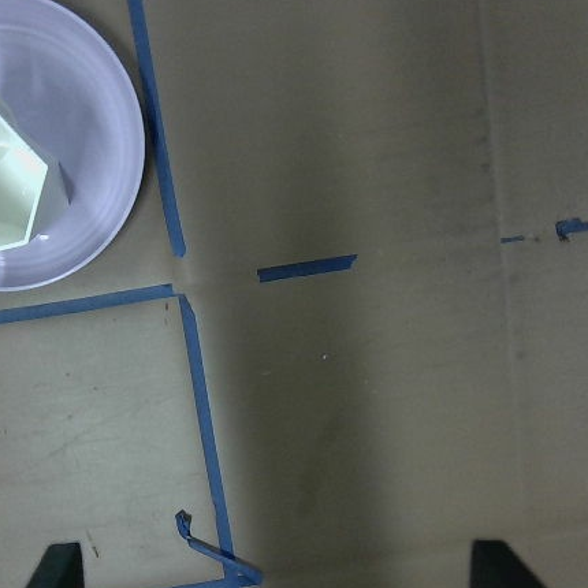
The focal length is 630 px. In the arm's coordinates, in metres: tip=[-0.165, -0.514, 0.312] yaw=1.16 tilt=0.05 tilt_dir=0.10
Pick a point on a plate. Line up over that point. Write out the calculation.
Plate: at (90, 108)
Going straight down, the gripper lands at: (237, 335)
Gap right in the image ≈ -0.102 m
Gap up in the image ≈ 0.163 m
Image right, in the arm's axes = (cos(yaw), sin(yaw)) = (cos(1.16), sin(1.16)) = (0.399, 0.917)
Image up, in the arm's axes = (-sin(yaw), cos(yaw)) = (-0.917, 0.399)
Move = gap right × image right + gap up × image up = -0.102 × (0.399, 0.917) + 0.163 × (-0.917, 0.399) = (-0.190, -0.028) m
Target = tip + move = (-0.165, -0.514) + (-0.190, -0.028) = (-0.355, -0.542) m
Distance to move = √((-0.190)² + (-0.028)²) = 0.192 m
Lined up before moving (within 0.02 m)? 0.192 ≥ 0.02, so no
